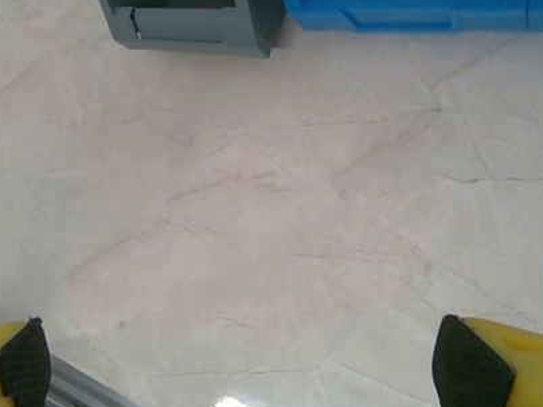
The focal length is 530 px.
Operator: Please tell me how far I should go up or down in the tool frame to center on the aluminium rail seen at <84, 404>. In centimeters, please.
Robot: Down 33.3 centimeters.
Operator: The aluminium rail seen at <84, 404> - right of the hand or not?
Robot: No.
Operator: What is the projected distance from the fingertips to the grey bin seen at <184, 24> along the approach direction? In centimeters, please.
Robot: Approximately 35.3 centimeters.
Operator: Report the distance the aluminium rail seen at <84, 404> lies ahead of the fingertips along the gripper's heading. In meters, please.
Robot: Approximately 0.245 meters.
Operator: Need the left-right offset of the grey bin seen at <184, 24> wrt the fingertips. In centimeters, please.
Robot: Left 4.1 centimeters.
